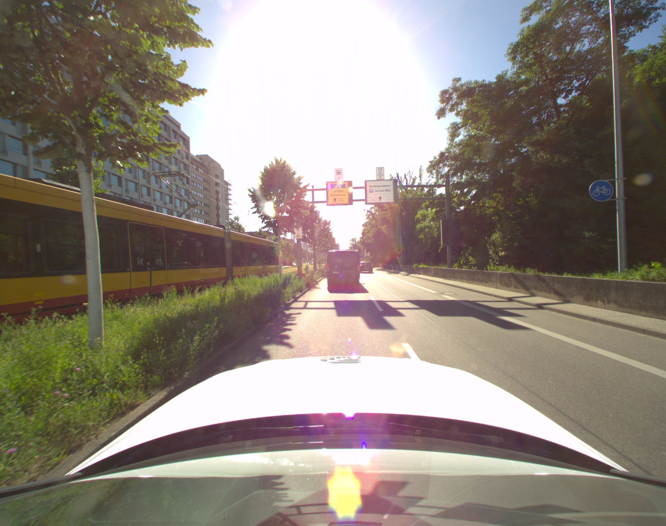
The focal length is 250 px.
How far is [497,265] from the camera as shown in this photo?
12.4 m

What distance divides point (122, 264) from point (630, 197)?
1666 centimetres

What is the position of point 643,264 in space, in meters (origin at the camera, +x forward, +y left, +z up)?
(6.30, -7.71, -0.07)

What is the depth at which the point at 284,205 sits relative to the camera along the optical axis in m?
12.7

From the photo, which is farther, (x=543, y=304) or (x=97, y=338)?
(x=543, y=304)

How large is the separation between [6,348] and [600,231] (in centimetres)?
1456

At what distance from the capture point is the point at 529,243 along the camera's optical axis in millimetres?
12022

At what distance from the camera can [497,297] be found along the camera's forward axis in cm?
983

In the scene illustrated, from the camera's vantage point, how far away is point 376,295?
10.6 m

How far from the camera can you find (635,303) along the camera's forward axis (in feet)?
20.0

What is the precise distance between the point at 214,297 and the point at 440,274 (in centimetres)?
1556

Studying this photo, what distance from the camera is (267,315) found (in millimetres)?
6416

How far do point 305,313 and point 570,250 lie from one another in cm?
986

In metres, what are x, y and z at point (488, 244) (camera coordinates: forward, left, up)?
(13.74, -8.30, 0.91)

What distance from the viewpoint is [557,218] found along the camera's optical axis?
10188 mm

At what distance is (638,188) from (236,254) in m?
17.2

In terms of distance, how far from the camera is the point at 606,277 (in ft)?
22.2

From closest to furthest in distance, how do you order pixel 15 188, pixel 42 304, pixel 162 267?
pixel 15 188 < pixel 42 304 < pixel 162 267

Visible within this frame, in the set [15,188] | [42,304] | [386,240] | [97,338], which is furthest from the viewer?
[386,240]

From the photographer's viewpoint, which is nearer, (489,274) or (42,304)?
(42,304)

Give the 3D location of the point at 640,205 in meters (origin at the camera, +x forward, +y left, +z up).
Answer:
(7.55, -9.17, 1.67)

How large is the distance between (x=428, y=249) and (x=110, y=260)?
26.4m

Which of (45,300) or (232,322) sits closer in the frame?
(232,322)
